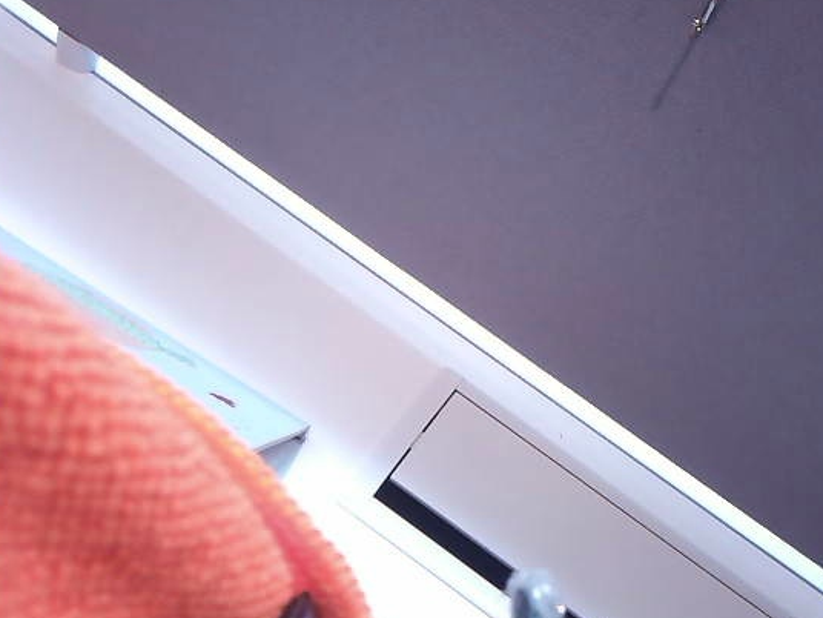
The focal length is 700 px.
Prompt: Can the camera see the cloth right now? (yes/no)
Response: yes

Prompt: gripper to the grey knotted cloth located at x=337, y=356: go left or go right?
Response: I can't see the grey knotted cloth here.

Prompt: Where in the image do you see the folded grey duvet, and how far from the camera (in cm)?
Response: I can't spot any folded grey duvet.

